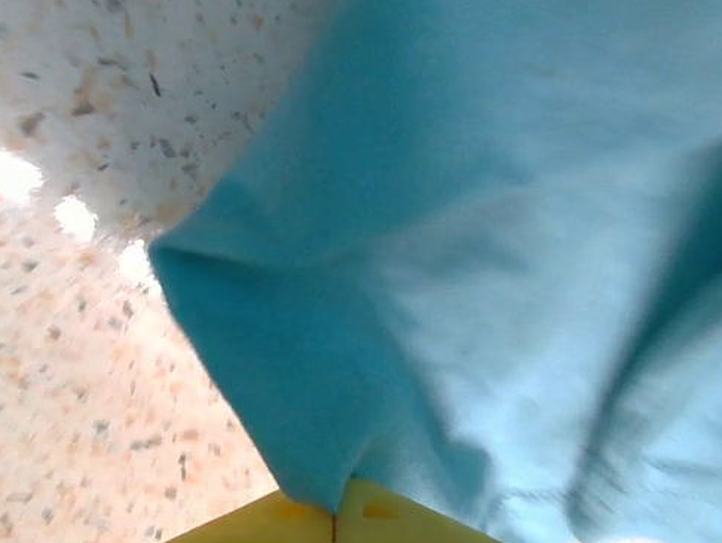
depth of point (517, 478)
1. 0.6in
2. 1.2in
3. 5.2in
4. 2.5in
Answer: 3.
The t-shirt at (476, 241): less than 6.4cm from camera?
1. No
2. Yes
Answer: 1.
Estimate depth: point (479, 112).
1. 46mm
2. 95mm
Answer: 2.
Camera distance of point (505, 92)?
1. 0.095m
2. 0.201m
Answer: 1.
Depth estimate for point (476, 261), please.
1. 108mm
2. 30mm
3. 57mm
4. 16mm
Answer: 1.
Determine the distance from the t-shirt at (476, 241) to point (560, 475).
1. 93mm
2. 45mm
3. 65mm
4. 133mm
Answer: 3.
